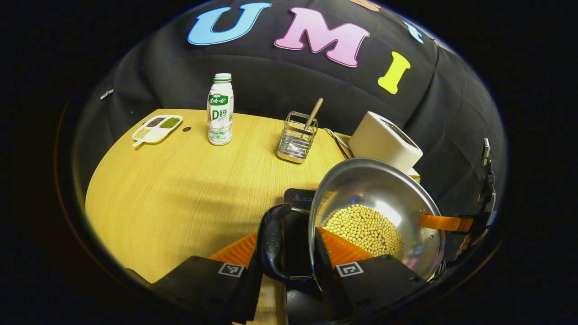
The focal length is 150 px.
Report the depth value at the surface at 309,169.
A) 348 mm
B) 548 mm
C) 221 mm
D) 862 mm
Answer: A) 348 mm
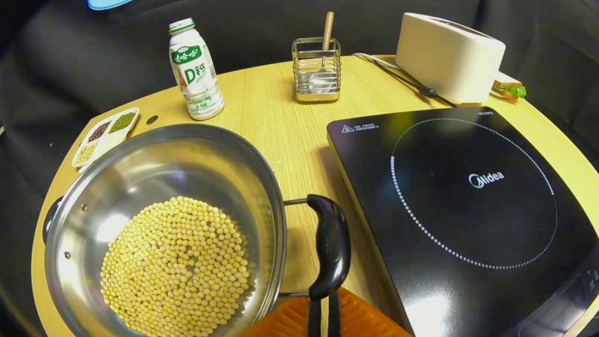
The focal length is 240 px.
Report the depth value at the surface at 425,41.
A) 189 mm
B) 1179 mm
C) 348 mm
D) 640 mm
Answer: C) 348 mm
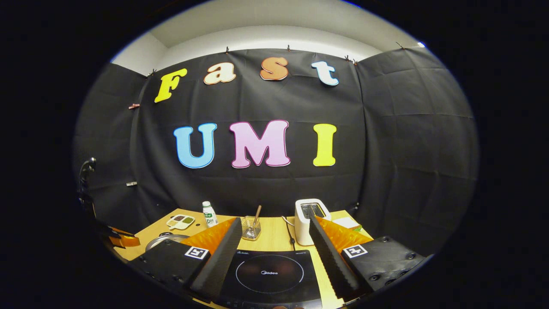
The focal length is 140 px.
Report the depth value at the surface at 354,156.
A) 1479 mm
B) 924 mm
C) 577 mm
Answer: B) 924 mm
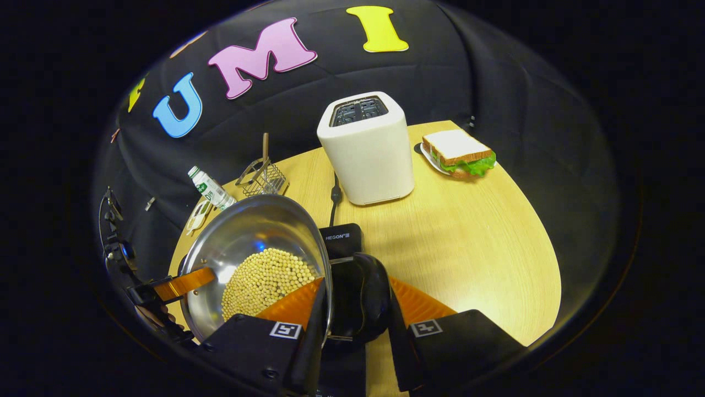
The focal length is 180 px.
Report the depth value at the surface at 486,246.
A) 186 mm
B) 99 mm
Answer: A) 186 mm
